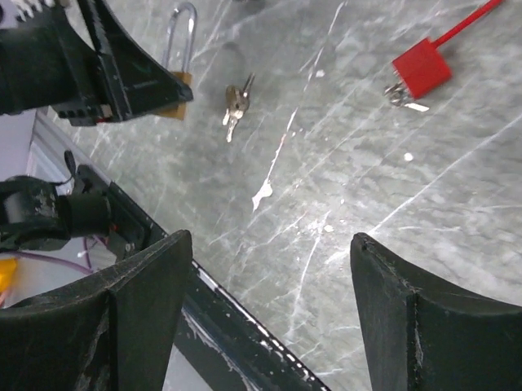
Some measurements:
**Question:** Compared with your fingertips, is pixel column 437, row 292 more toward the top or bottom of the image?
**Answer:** Bottom

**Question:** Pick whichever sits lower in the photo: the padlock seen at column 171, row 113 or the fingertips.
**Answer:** The fingertips

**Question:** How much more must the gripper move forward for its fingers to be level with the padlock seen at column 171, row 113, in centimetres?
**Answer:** 19.7 centimetres

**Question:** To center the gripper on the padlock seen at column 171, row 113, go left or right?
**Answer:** Left

